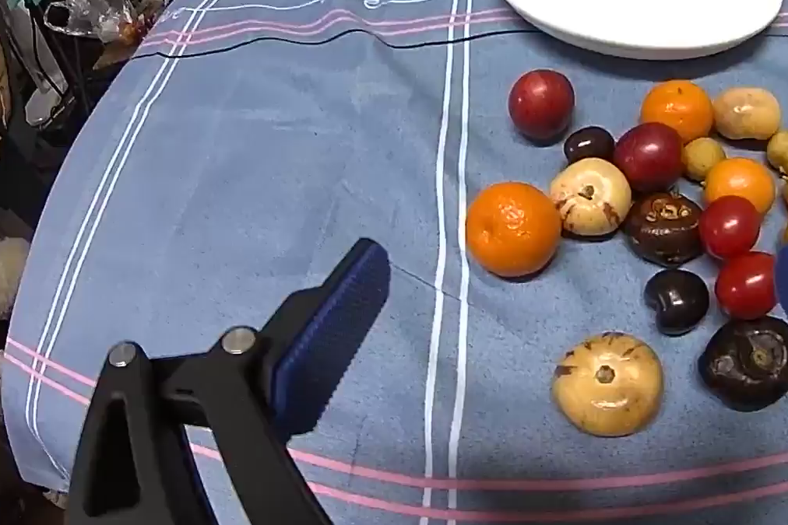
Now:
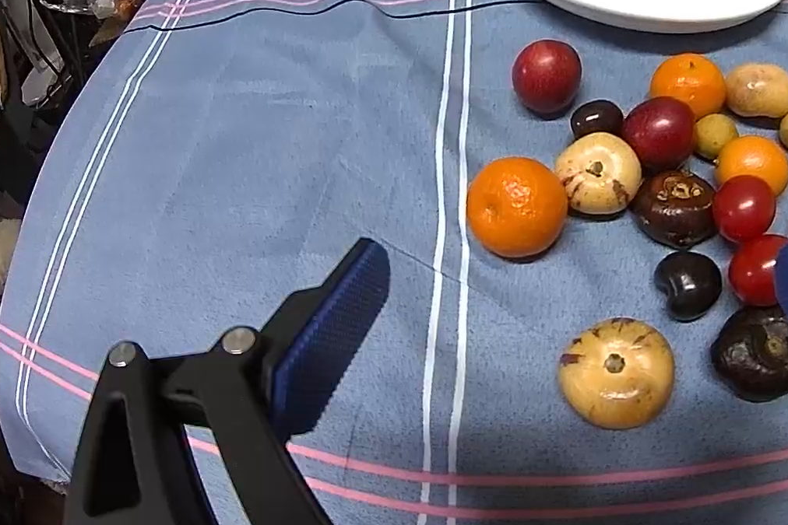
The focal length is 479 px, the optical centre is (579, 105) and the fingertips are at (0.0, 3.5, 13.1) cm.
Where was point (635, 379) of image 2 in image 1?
[624, 389]
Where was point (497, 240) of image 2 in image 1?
[494, 260]
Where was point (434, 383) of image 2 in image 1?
[435, 394]
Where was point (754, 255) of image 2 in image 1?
[739, 271]
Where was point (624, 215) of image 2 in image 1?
[615, 235]
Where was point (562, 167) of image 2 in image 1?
[555, 191]
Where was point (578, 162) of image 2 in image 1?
[570, 186]
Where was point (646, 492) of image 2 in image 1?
[637, 497]
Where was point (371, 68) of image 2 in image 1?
[372, 96]
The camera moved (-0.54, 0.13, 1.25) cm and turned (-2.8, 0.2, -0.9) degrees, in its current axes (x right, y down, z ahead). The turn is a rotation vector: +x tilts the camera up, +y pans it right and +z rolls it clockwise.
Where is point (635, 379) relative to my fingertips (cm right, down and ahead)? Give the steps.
In image 1: (624, 389)
Lens distortion: too large to triangulate
Estimated depth ≈ 15.6 cm
Right of the camera ≈ 2.1 cm
Down from the camera ≈ 10.2 cm
Offset = (right, down, depth) - fingertips = (2.1, 10.2, 15.6) - (0.0, 3.5, 13.1) = (2.1, 6.7, 2.5) cm
If I closed now, would that point be between the fingertips? no
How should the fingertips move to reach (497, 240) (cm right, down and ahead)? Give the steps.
In image 1: (494, 260)
Lens distortion: small
Without the rotation = (494, 260) rotated by (2.8, -0.2, 0.9) degrees = (491, 233)
Disparity in y = 233 - 240 = -7 px, too small to triangulate
Estimated depth ≈ 20.2 cm
Right of the camera ≈ -3.6 cm
Down from the camera ≈ 6.0 cm
Offset = (right, down, depth) - fingertips = (-3.6, 6.0, 20.2) - (0.0, 3.5, 13.1) = (-3.6, 2.5, 7.1) cm
If I closed now, would that point be between the fingertips? no
